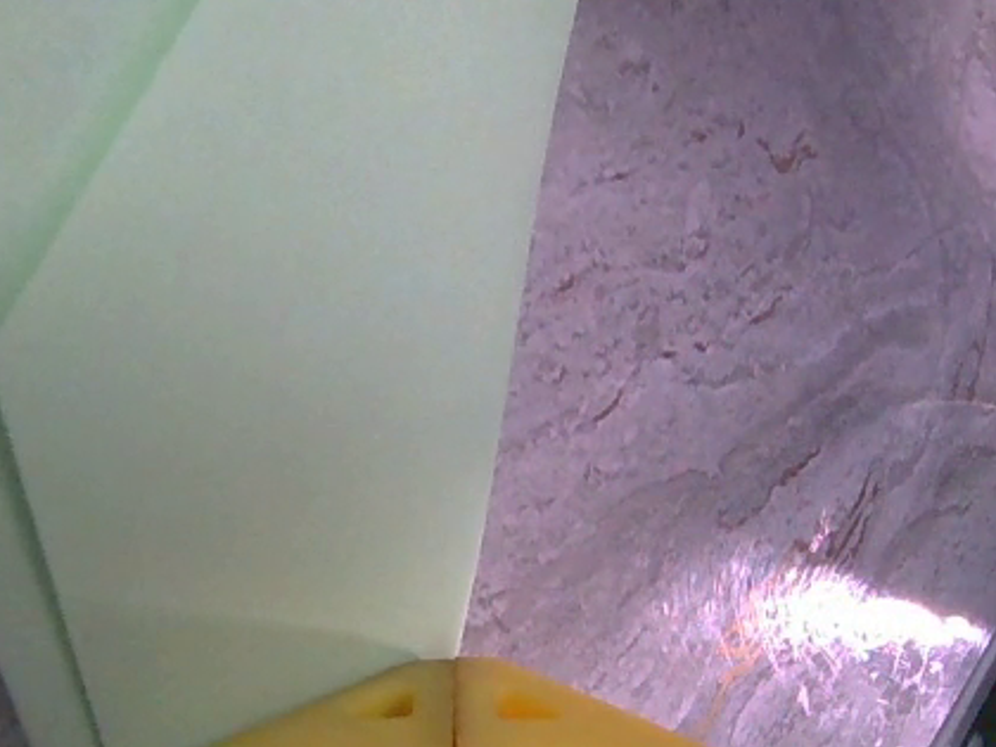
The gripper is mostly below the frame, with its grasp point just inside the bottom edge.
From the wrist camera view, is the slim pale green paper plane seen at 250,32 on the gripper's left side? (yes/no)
yes

